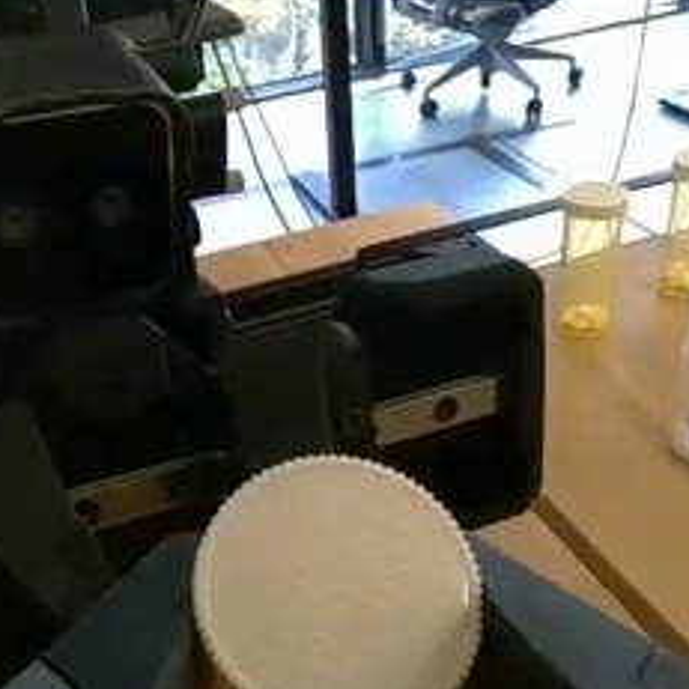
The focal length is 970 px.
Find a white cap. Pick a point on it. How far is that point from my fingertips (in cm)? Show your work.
Where the fingertips would meet: at (330, 570), depth ≈ 10.9 cm
White cap: at (332, 574), depth ≈ 8.8 cm
Forward = object depth - fingertip depth = 8.8 - 10.9 = -2.1 cm
Right of the fingertips ≈ -0.2 cm
Down from the fingertips ≈ -0.3 cm
Straight-line distance = sqrt(forward^2 + right^2 + down^2) = sqrt((-2.1)^2 + (-0.2)^2 + (-0.3)^2) = 2.1 cm
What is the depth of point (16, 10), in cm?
23.6
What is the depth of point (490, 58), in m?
3.522
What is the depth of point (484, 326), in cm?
19.2
